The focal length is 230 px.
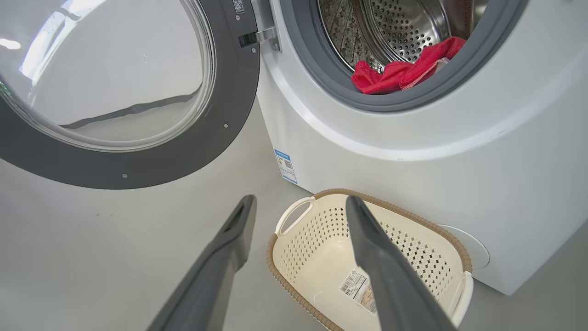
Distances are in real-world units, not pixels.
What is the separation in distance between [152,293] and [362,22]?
0.810 meters

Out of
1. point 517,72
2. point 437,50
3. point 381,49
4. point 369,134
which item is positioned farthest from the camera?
point 381,49

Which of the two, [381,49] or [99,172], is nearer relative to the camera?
[99,172]

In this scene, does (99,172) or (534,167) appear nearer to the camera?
(534,167)

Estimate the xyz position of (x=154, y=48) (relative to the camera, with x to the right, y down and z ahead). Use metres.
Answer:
(-0.214, -0.178, 0.341)

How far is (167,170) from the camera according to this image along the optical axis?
416mm

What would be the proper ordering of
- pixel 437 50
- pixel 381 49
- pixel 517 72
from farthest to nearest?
1. pixel 381 49
2. pixel 437 50
3. pixel 517 72

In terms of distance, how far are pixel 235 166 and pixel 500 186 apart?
736 millimetres

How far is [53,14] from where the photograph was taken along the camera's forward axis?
0.266m

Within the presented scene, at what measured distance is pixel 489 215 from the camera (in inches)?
11.60

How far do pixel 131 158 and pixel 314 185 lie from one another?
1.315ft

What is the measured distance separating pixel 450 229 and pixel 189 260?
553 mm

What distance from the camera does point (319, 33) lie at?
41.3 cm

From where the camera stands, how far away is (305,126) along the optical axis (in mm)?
475

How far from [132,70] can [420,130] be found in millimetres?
443

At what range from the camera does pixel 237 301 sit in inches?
17.58

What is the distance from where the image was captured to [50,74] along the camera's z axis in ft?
0.945

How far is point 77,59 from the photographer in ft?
0.981

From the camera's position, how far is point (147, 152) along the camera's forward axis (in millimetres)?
383

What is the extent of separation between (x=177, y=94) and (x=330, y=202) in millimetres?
351

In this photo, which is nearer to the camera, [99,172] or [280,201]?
[99,172]

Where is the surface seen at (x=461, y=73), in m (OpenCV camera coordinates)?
(0.190, -0.101, 0.246)

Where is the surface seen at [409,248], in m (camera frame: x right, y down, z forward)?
(0.210, 0.153, 0.401)
